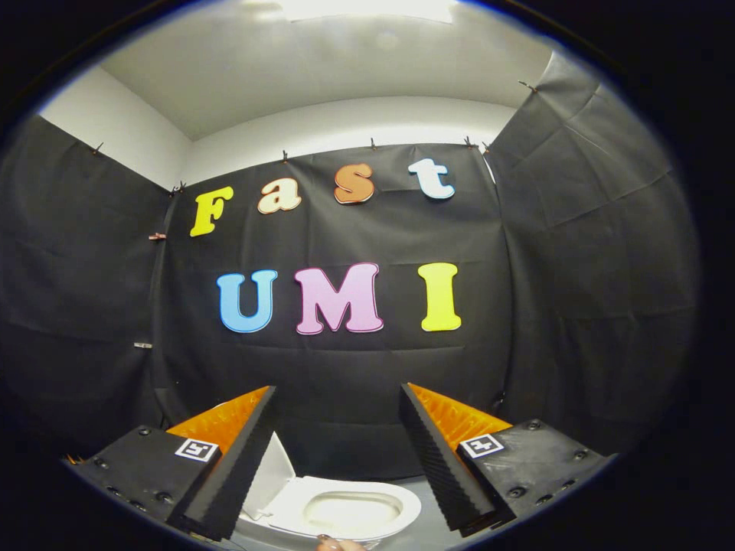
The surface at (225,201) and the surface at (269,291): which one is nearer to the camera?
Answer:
the surface at (269,291)
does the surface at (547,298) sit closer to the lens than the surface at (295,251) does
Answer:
yes
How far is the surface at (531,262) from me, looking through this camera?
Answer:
884 millimeters
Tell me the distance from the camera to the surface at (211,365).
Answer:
918 millimeters
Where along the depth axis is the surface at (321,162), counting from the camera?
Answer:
1261 millimeters
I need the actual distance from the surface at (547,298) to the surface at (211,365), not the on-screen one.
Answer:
1458 millimeters
